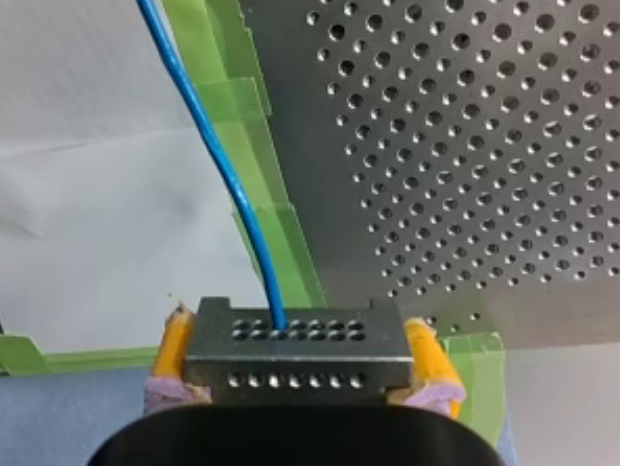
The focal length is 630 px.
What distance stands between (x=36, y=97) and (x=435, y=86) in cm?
24.9

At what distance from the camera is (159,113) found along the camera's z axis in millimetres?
384

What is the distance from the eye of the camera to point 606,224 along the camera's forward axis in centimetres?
38.3

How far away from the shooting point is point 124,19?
350mm

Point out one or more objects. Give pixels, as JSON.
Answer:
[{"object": "cable", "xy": [211, 153]}, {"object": "connector", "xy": [295, 352]}]

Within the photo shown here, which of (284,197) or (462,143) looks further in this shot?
(284,197)

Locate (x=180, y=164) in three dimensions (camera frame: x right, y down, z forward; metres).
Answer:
(-0.084, -0.044, 0.404)

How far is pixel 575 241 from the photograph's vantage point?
1.293 ft

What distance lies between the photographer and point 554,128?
1.159ft

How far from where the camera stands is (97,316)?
52.2 cm

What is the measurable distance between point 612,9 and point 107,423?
0.579m

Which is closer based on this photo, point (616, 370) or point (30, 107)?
point (30, 107)

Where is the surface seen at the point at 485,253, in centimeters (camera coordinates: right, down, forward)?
(11.3, 1.4, 41.1)

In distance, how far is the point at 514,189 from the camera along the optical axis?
377 mm

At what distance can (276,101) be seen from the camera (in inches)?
14.32

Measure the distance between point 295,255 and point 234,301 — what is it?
7.3cm

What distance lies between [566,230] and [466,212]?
0.061 metres

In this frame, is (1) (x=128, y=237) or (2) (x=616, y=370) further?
(2) (x=616, y=370)
